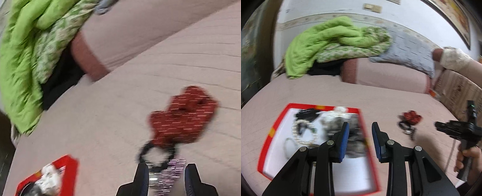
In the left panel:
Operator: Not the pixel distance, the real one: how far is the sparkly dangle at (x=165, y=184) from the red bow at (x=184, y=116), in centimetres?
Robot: Roughly 8.4 centimetres in a straight line.
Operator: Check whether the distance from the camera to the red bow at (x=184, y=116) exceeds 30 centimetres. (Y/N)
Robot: N
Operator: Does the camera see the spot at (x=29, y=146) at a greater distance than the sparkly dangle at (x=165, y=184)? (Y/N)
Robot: Y
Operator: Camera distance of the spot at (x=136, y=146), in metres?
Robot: I'd estimate 0.279 metres.
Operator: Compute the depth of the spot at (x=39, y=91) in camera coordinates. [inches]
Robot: Its depth is about 30.6 inches.
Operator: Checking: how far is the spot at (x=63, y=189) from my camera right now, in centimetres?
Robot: 29.3 centimetres or so.
